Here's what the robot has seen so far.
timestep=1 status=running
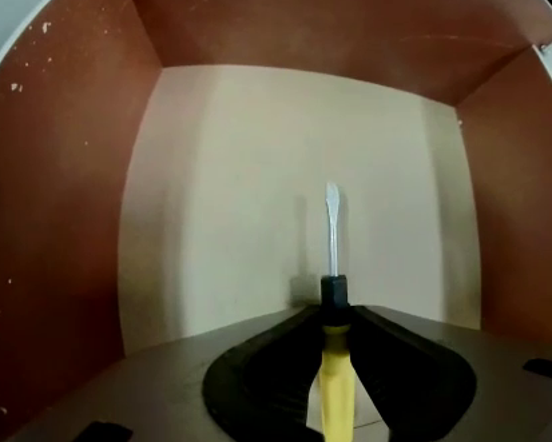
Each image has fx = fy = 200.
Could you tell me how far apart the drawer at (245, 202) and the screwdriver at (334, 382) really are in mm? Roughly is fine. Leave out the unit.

120

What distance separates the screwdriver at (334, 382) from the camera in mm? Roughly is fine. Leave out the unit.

98

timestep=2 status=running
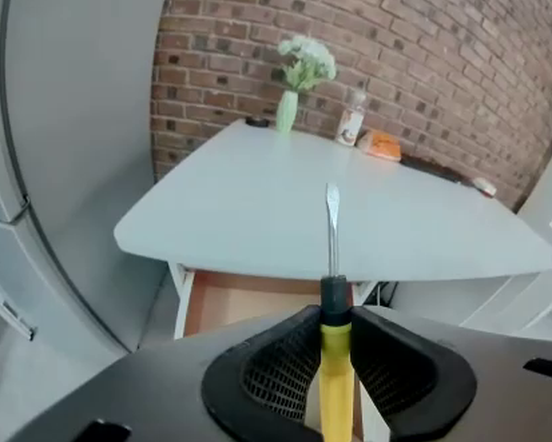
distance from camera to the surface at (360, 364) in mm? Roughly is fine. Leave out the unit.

92

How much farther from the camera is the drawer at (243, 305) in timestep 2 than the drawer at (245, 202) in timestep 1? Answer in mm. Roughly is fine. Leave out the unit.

272

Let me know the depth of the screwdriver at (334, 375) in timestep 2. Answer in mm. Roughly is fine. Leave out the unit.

103

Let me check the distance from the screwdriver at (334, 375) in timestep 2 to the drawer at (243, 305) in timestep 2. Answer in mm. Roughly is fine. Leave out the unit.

319

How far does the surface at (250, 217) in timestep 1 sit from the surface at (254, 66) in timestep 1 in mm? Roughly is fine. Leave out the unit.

118

